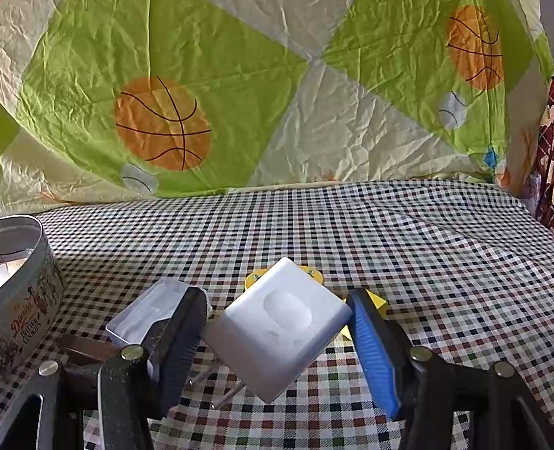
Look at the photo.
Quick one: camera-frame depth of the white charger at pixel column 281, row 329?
Somewhere near 104 millimetres.
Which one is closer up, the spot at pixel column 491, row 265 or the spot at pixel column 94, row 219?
It's the spot at pixel column 491, row 265.
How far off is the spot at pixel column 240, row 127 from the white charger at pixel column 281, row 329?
Around 388 millimetres.
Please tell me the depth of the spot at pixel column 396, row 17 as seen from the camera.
Around 366 millimetres.
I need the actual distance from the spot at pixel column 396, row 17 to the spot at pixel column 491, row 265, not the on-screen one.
I'd say 388 millimetres.
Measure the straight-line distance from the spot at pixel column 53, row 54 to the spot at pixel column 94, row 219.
Roughly 296 millimetres.
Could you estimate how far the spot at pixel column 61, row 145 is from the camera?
Its depth is about 420 millimetres.
